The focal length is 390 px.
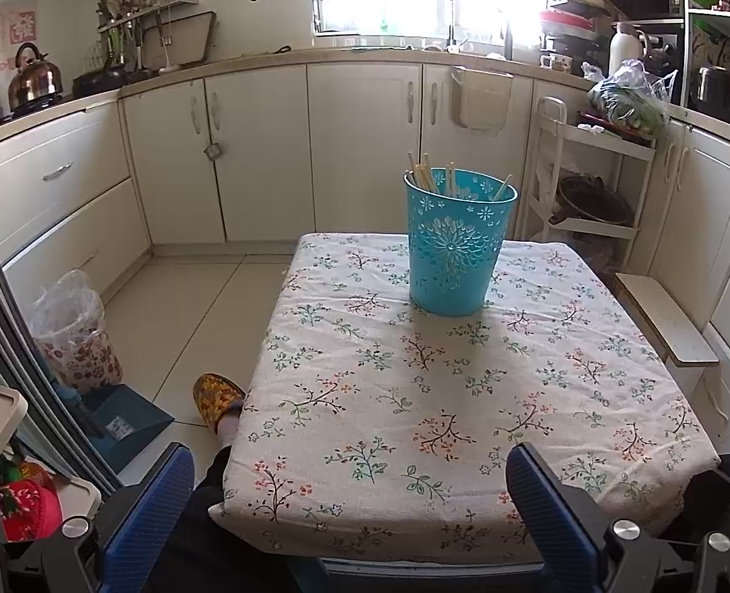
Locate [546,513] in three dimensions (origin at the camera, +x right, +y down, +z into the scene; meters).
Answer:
(0.047, 0.054, 0.080)

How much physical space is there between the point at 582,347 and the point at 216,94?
1321mm

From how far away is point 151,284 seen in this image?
53.75 inches

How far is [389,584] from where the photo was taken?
1.776 ft

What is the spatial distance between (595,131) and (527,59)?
800 mm

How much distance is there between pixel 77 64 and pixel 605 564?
2.28 meters

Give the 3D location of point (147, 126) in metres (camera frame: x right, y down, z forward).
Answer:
(-0.810, -0.671, 1.211)

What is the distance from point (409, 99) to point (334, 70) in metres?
0.26

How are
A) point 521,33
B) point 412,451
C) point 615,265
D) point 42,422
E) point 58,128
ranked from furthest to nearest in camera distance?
point 521,33 → point 615,265 → point 58,128 → point 42,422 → point 412,451

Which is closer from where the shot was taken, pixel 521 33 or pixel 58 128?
pixel 58 128

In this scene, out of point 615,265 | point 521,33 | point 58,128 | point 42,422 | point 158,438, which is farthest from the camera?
point 521,33

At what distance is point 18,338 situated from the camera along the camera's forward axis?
392 mm

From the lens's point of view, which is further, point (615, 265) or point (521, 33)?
point (521, 33)

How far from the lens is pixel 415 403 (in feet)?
1.18

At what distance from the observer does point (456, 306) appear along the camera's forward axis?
47.6cm

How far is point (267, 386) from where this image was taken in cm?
37.1

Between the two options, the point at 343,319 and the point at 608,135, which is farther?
the point at 608,135

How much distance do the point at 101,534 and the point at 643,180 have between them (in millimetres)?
1416

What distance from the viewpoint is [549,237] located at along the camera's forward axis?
1.11 meters

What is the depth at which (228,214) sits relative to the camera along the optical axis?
4.657ft

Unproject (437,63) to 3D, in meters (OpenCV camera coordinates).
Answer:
(0.238, -0.755, 1.073)

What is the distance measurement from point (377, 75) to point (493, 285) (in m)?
0.91

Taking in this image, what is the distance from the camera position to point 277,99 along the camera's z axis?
1.17m
